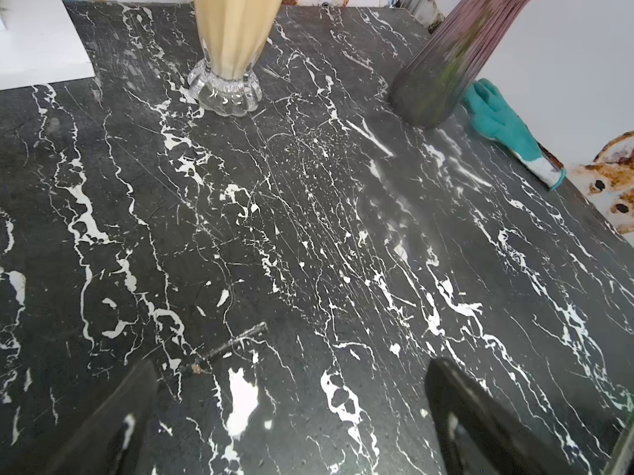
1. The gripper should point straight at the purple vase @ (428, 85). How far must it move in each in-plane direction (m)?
right 0.19 meters / up 0.05 meters
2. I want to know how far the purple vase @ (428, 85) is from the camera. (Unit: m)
0.41 meters
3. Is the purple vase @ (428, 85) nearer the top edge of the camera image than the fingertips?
yes
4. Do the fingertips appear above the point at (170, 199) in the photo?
no
